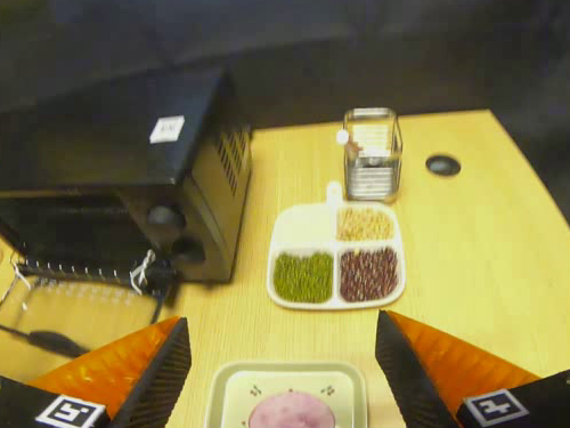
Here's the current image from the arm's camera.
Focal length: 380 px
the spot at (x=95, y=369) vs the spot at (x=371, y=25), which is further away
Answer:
spot at (x=371, y=25)
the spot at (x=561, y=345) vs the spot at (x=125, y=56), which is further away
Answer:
spot at (x=125, y=56)
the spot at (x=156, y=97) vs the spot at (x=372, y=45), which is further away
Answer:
spot at (x=372, y=45)
